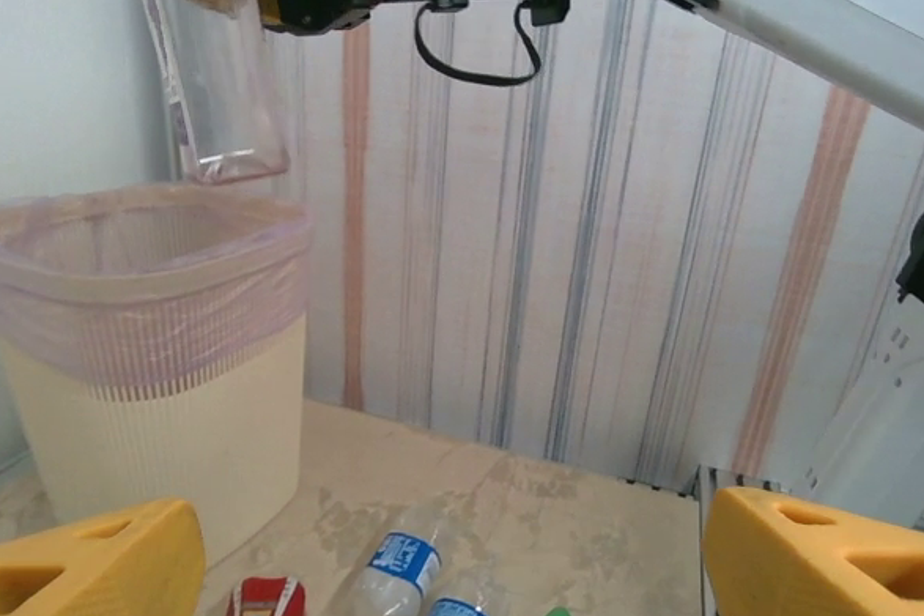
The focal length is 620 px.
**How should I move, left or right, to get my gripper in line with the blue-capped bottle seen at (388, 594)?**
Left

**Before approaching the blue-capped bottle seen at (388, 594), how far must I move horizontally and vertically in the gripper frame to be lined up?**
1.8 in left; 14.1 in down

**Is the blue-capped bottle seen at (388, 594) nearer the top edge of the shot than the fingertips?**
No

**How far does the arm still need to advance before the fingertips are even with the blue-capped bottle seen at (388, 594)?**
10.4 in

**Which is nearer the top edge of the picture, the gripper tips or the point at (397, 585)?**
The gripper tips

